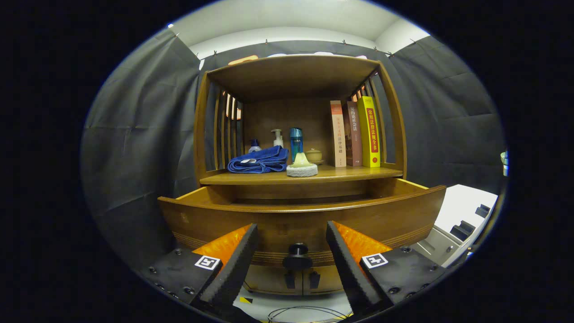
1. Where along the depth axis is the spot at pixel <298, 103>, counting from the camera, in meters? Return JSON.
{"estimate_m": 0.69}
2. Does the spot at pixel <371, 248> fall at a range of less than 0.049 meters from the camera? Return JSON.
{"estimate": false}
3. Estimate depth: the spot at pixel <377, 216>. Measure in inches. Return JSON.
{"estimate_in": 6}
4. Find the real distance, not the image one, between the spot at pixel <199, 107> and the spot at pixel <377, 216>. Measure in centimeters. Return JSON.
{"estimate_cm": 51}
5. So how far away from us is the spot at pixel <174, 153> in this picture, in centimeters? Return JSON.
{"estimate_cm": 84}
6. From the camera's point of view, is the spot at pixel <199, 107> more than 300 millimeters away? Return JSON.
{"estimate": true}
